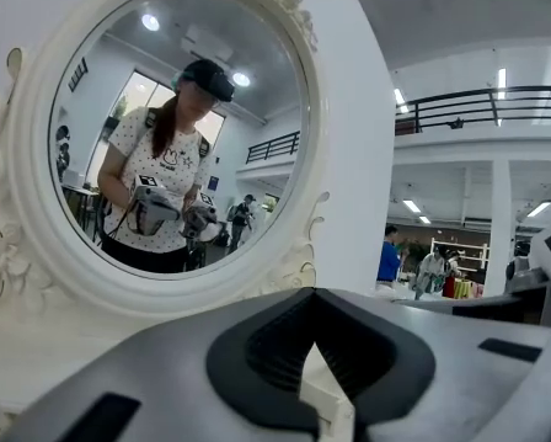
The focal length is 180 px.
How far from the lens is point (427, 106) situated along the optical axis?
95.59 inches

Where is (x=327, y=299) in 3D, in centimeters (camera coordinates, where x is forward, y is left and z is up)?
(9.0, -2.5, -4.1)

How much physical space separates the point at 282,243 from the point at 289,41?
0.460 meters

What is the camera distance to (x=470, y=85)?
198.0 cm

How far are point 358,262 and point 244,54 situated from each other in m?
0.703

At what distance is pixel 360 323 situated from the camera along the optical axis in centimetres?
6.4

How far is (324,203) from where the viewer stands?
1.416 feet

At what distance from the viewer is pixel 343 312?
0.247 feet

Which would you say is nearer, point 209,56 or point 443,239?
point 209,56

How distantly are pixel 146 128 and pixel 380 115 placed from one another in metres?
0.869

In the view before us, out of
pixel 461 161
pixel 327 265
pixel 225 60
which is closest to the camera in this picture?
pixel 225 60

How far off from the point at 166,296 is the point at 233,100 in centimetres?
33.2

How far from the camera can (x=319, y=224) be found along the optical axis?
1.403ft

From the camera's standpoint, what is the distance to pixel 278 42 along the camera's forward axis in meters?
0.315

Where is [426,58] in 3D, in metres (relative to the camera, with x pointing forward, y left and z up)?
(2.263, -3.121, 3.536)

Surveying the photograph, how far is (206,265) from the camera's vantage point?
0.308 meters

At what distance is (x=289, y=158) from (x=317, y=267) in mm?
271

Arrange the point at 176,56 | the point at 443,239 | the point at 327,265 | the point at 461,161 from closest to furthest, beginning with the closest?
the point at 176,56, the point at 327,265, the point at 461,161, the point at 443,239

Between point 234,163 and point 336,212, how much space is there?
0.293 metres

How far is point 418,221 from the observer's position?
4.826 meters

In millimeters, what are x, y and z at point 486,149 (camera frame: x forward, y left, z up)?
(1396, -2810, 908)

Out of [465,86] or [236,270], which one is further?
[465,86]

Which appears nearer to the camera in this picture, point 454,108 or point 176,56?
point 176,56
